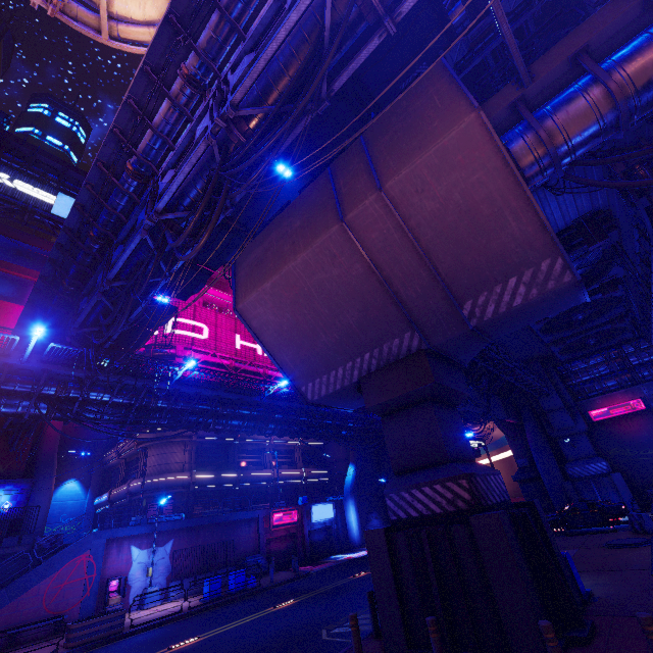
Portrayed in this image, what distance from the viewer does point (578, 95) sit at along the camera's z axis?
818 centimetres

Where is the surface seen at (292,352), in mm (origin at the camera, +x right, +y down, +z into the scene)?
(-1345, 1023, 12844)

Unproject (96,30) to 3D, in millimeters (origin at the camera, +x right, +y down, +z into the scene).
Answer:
(-10702, -13787, 15188)

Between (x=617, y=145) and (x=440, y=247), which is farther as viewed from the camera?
(x=617, y=145)

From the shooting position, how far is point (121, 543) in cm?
2170

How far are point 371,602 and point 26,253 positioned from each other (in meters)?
48.5

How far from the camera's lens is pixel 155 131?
516 inches

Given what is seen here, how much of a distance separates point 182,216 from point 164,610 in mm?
21891

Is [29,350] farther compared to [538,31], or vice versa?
[29,350]

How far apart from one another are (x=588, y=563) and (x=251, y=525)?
2435 centimetres

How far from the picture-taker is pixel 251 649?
35.8 ft

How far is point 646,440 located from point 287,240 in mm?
34595

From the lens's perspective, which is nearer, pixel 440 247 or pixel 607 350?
pixel 440 247

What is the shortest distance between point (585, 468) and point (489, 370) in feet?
37.6

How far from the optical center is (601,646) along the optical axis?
22.7 feet

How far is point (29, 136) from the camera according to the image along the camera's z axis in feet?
250

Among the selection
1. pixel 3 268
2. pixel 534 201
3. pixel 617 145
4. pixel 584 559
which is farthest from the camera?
pixel 3 268

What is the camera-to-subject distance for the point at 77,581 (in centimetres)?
1925

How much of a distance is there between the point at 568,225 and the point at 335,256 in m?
11.5

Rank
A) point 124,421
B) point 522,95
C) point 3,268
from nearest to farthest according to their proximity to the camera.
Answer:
point 522,95 < point 124,421 < point 3,268

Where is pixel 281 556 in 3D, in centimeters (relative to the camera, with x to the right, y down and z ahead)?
(-417, 2113, 2998)

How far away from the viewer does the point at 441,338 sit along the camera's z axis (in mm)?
10305

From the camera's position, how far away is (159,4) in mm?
14812
